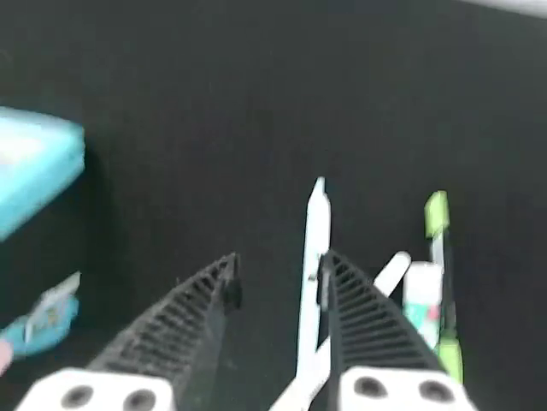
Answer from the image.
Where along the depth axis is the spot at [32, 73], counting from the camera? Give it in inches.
about 11.3 inches

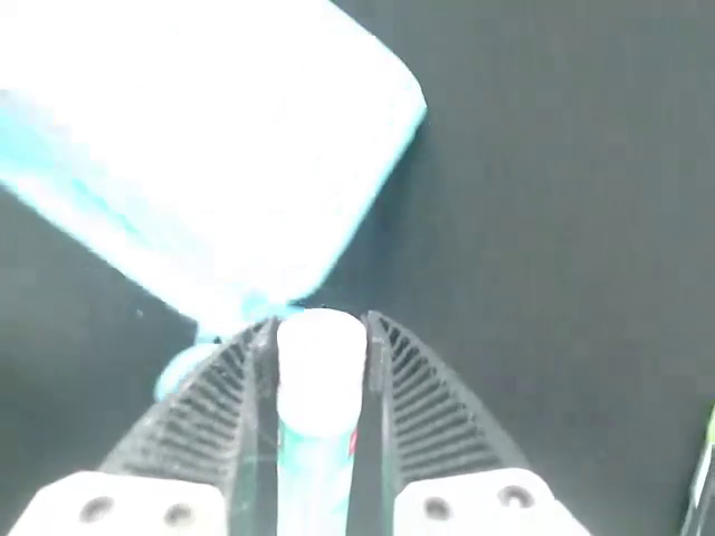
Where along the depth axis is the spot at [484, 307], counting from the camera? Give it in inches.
about 11.6 inches

